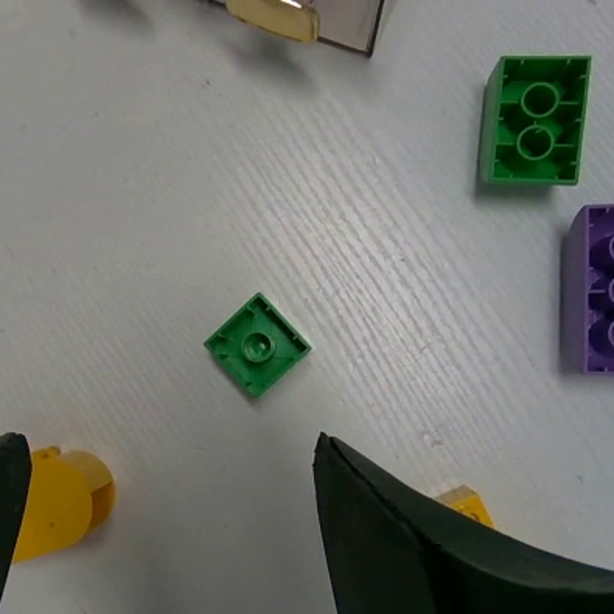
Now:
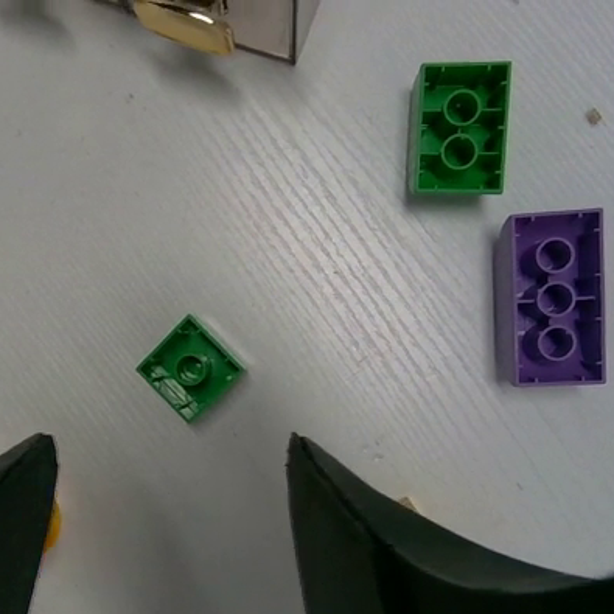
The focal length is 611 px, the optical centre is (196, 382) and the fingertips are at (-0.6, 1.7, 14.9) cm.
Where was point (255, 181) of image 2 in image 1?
[326, 168]
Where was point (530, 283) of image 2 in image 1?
[600, 275]
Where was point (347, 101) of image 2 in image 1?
[420, 94]
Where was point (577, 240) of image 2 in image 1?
out of view
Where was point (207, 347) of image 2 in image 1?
[274, 326]
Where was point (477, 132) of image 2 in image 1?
[553, 125]
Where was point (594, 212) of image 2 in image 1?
out of view
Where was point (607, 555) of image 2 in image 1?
out of view
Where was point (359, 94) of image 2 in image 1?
[433, 87]
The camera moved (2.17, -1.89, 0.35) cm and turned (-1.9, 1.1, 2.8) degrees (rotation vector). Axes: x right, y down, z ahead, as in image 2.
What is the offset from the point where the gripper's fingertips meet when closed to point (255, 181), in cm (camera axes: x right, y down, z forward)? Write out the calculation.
Same point in image 1: (326, 168)
Lens distortion: small
Without the rotation = (326, 168) rotated by (1.9, -1.1, -2.8) degrees = (304, 140)
Parallax in x = 304 − 255 = 49 px
Pixels from centre = 304 − 196 = 108 px
Depth = (focal length × move right − pixels from centre × move ahead) / parallax = (611 × 2.17 − 108 × 0.35) / 49 = (1325.87 − 37.8) / 49 = 1288.07 / 49 = 26.3 cm
Right of the camera = (x − centre x) × depth / focal length = (255 − 196) × 26.3 / 611 = 2.5 cm
Down from the camera = (y − centre y) × depth / focal length = (181 − 382) × 26.3 / 611 = -8.7 cm
From the fingertips = (right, down, depth) − fingertips = (2.5, -8.7, 26.3) − (-0.6, 1.7, 14.9) = (3.1, -10.4, 11.4) cm
Between the fingers? no
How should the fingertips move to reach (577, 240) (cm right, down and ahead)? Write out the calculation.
Same point in image 1: out of view, so can't triangulate
Estimated depth ≈ 22.1 cm
Right of the camera ≈ 14.0 cm
Down from the camera ≈ -5.2 cm
From the fingertips = (right, down, depth) − fingertips = (14.0, -5.2, 22.1) − (-0.6, 1.7, 14.9) = (14.6, -6.9, 7.2) cm
Between the fingers? no
